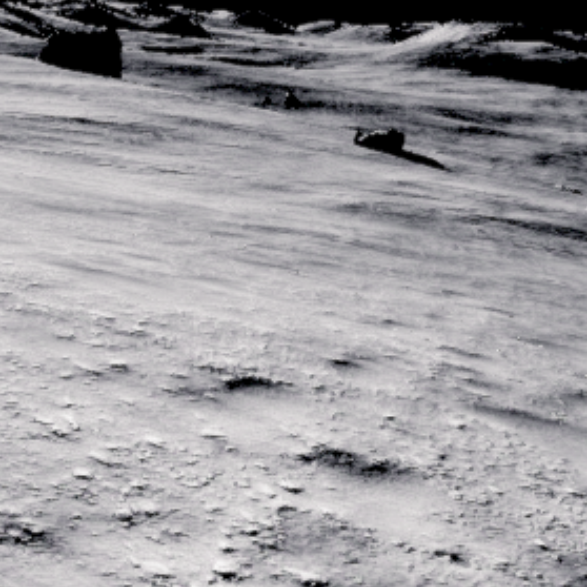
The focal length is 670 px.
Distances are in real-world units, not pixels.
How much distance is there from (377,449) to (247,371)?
1.13 metres

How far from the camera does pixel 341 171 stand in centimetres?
3096

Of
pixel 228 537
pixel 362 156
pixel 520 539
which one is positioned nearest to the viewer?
pixel 228 537

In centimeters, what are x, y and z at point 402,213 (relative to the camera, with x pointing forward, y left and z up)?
(2274, -322, 236)

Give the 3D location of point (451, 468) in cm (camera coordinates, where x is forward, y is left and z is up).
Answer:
(389, -85, -99)

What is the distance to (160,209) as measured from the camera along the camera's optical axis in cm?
1508

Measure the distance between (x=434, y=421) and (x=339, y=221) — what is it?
14.7m

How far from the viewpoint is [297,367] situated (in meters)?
5.04

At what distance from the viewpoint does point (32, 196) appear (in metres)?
12.9

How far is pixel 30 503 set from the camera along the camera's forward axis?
2151mm

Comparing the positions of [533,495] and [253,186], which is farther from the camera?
[253,186]

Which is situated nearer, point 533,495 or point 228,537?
point 228,537

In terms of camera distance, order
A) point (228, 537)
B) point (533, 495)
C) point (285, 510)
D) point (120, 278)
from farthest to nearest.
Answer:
point (120, 278) → point (533, 495) → point (285, 510) → point (228, 537)

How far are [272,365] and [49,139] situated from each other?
947 inches

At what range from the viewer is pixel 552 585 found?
289cm

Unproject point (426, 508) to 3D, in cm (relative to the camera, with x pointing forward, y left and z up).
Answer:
(325, -61, -103)

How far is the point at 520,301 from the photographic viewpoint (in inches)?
502

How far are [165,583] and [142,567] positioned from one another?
0.10 meters

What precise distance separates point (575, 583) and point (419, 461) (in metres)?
1.03

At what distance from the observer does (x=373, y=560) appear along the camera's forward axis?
2.60 m

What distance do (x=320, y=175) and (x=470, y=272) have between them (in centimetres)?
1443

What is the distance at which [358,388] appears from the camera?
16.2 feet

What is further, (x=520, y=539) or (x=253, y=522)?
(x=520, y=539)
